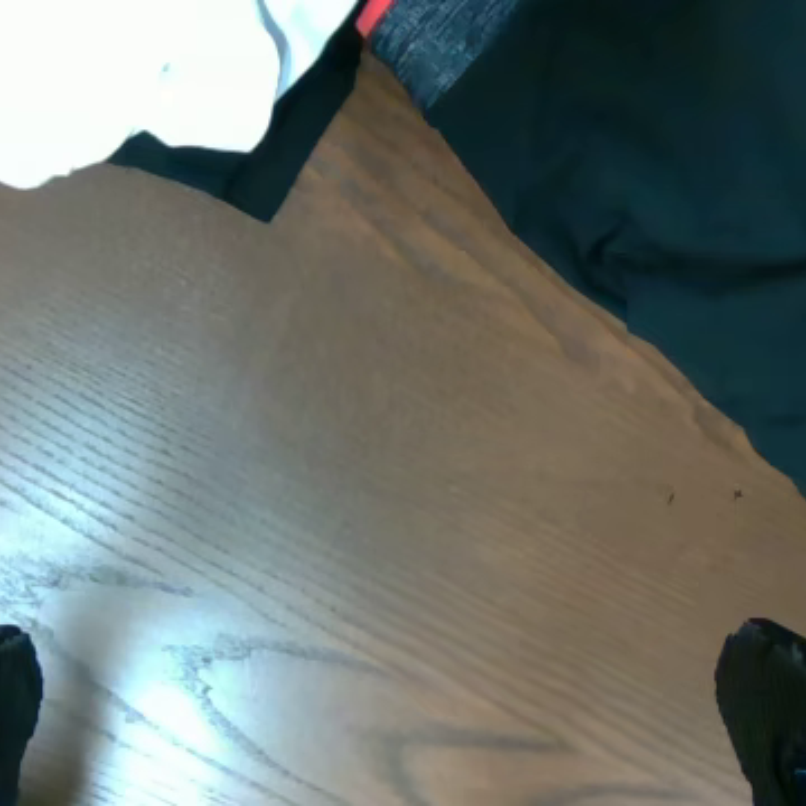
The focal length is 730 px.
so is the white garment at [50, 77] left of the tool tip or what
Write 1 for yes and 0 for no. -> 1
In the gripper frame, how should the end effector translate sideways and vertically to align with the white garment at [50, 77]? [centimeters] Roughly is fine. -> left 11, up 6
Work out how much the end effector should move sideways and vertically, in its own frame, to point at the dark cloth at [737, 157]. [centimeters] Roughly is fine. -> right 17, up 3
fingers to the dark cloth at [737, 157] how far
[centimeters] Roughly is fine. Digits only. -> 33
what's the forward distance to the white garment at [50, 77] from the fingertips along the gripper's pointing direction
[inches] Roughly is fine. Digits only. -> 8
